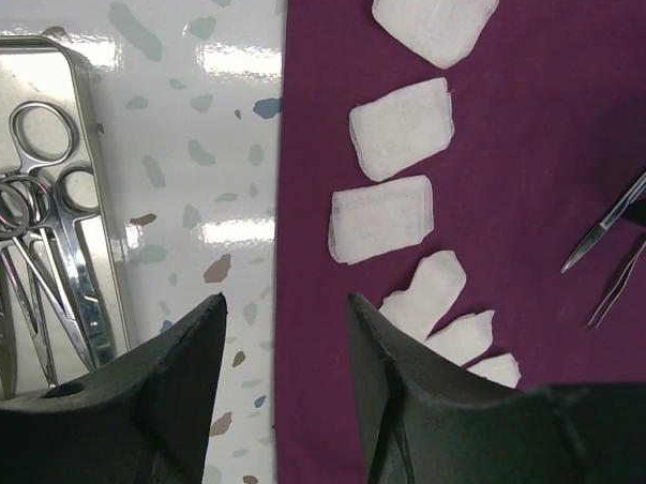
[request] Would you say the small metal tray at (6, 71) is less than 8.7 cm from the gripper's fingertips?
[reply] No.
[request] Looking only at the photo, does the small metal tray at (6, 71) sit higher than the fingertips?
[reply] Yes.
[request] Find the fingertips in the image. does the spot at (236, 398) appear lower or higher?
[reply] Lower.
